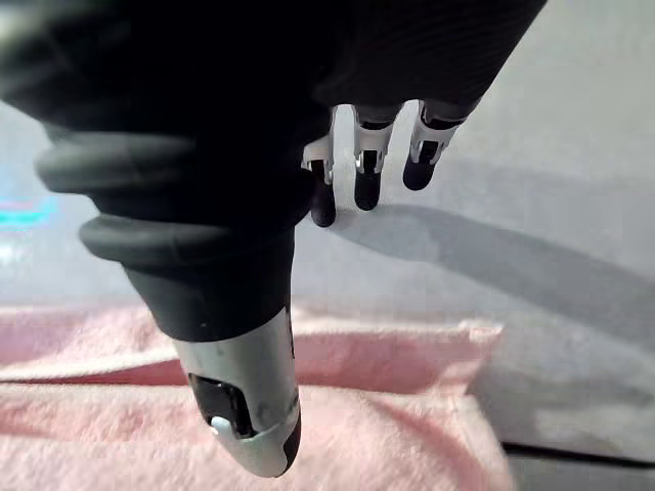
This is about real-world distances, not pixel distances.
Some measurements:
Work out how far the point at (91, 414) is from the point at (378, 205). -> 17.7 cm
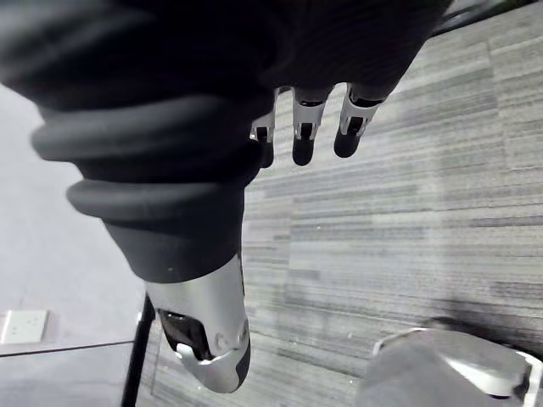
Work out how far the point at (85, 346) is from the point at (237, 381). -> 87.6 cm
